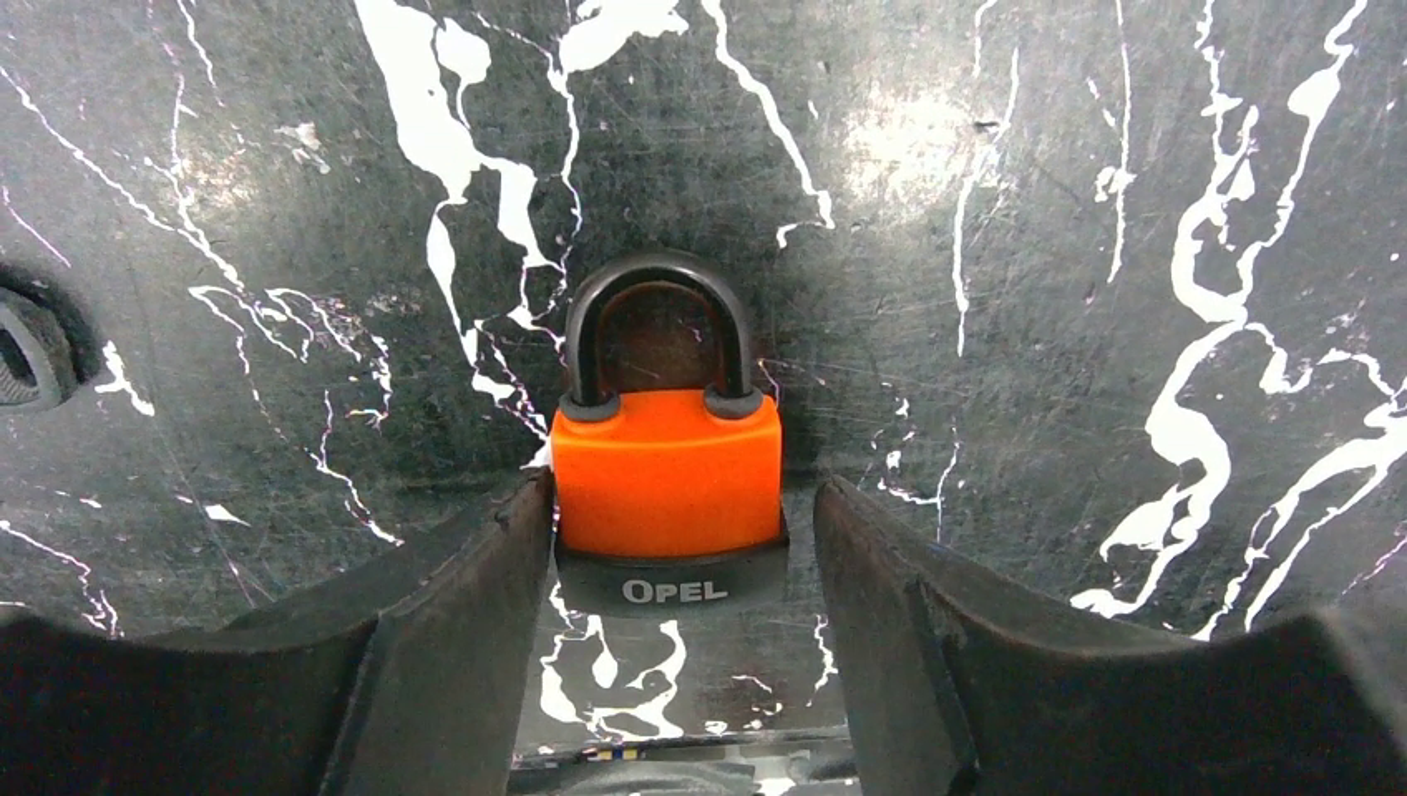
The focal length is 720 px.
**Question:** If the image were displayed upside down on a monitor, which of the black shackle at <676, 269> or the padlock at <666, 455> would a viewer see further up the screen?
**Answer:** The padlock

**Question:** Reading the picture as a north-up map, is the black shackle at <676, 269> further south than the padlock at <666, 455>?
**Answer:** No

